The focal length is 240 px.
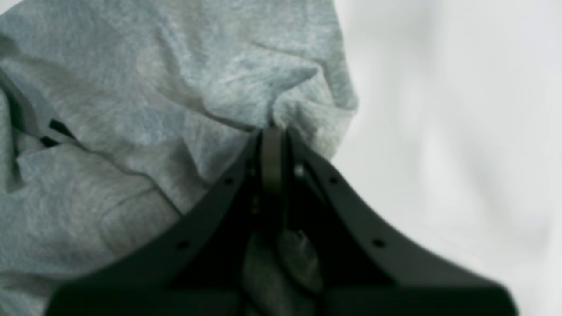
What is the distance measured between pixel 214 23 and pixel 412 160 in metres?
0.14

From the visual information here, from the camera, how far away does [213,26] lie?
5.28 inches

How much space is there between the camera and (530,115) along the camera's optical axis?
0.12m

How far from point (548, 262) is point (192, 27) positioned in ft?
0.73

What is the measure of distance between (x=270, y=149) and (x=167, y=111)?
7.0 cm

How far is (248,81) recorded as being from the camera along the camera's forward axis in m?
0.13

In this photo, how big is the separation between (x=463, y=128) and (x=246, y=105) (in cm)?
11.9

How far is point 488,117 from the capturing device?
129mm

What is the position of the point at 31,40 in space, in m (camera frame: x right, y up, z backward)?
(-0.156, 0.073, -0.146)

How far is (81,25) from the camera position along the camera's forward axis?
0.14 m

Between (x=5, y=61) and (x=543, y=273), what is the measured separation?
0.32 metres

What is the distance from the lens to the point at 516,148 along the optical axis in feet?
0.41

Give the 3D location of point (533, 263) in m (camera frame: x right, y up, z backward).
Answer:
(0.127, -0.053, -0.119)

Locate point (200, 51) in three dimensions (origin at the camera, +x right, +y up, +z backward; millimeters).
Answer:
(-45, 60, -134)

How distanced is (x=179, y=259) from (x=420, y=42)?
0.16 meters

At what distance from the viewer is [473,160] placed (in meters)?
0.13

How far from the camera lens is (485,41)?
0.13 metres

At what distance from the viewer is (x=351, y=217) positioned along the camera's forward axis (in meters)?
0.07
